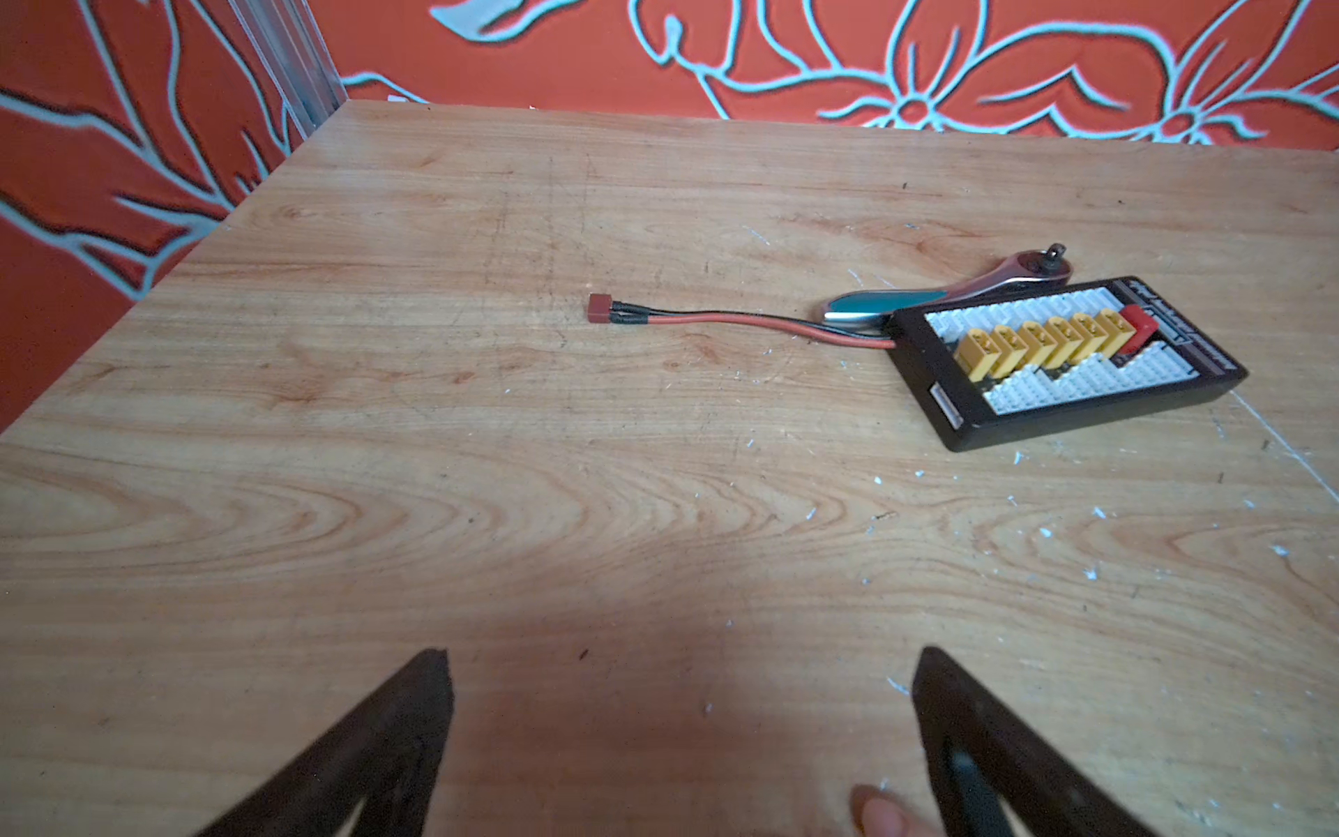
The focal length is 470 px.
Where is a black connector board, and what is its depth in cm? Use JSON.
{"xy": [1025, 402], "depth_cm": 19.5}
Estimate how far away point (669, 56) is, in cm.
37.6
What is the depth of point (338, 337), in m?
0.232
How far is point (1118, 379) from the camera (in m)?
0.204
